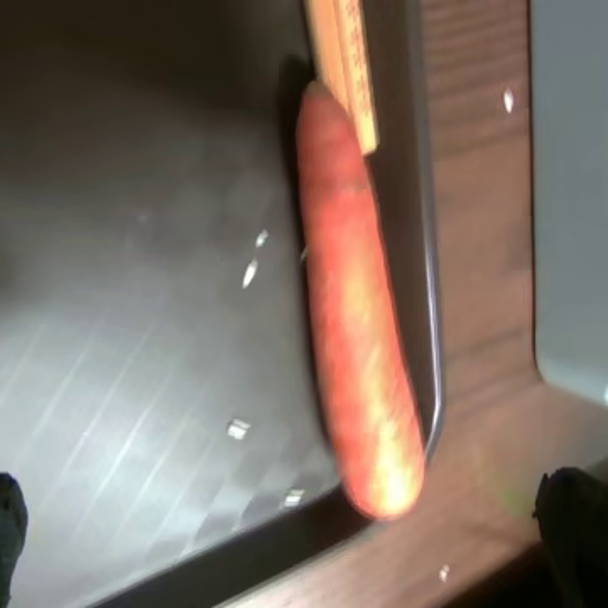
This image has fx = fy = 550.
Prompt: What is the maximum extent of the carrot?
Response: around 0.132 m

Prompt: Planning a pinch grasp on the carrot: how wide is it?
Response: around 0.024 m

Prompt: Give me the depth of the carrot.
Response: around 0.163 m

